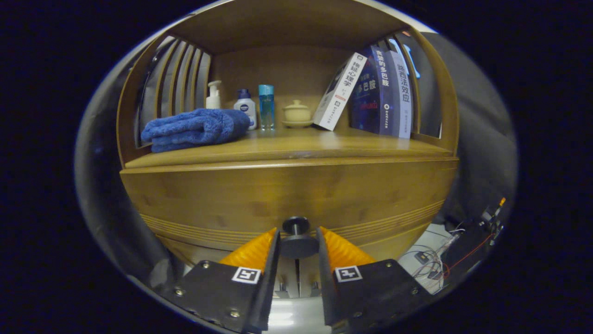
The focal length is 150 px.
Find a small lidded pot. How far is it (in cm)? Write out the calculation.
Pixel: (296, 112)
Edges: (283, 113), (311, 113)
Apparent size = 311 - 283 = 28 px
True size ≈ 6.7 cm
Distance = focal length × true size / apparent size = 150 × 6.7 / 28 = 35.9 cm
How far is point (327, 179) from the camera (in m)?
0.134
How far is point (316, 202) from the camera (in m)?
0.142
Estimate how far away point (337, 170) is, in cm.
13.1
